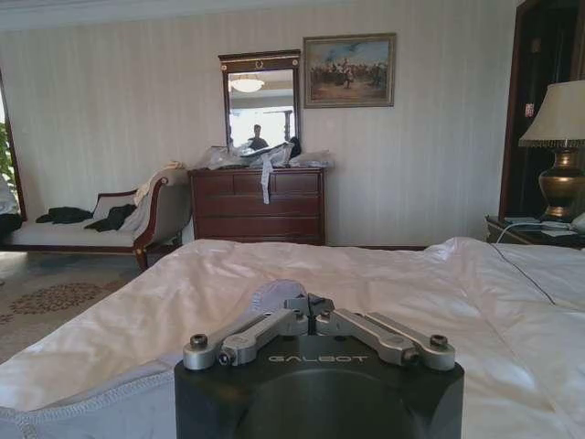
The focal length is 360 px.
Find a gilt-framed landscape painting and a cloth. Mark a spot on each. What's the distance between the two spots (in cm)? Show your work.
Gilt-framed landscape painting: pixel (348, 68), depth ≈ 320.3 cm
Cloth: pixel (59, 215), depth ≈ 363.3 cm
Difference in the image plane ≈ 316.2 cm
Depth difference = 363.3 − 320.3 = 43.0 cm
Distance = √(difference in the image plane² + depth difference²) = √(316.2² + 43.0²) = 319.1 cm
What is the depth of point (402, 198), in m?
3.377
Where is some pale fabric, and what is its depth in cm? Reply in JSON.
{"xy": [518, 345], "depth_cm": 71.0}
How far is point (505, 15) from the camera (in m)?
2.959
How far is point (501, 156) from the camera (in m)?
3.177
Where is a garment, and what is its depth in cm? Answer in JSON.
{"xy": [174, 165], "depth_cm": 302.1}
